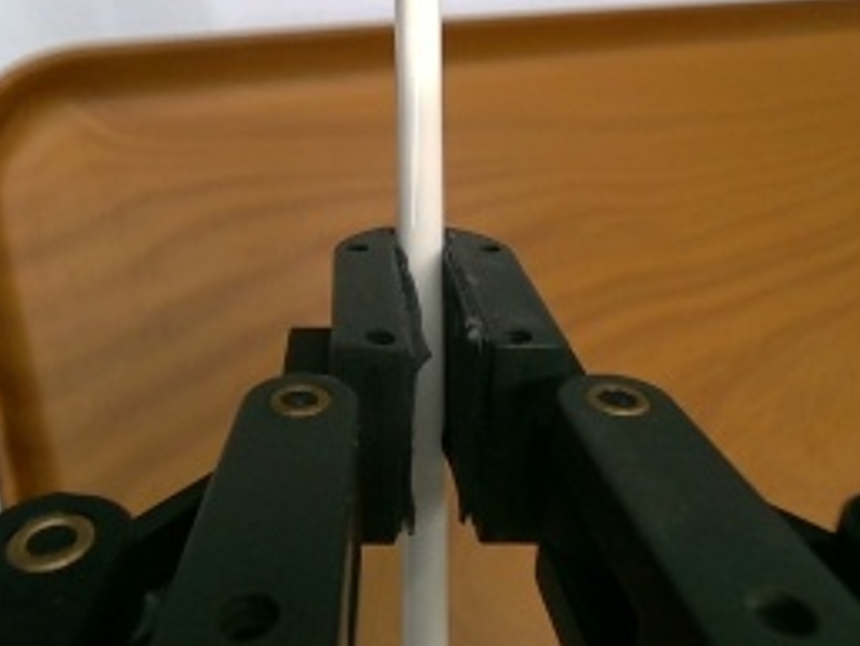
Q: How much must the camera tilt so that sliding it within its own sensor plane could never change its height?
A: 31°
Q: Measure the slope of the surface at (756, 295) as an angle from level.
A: 0°
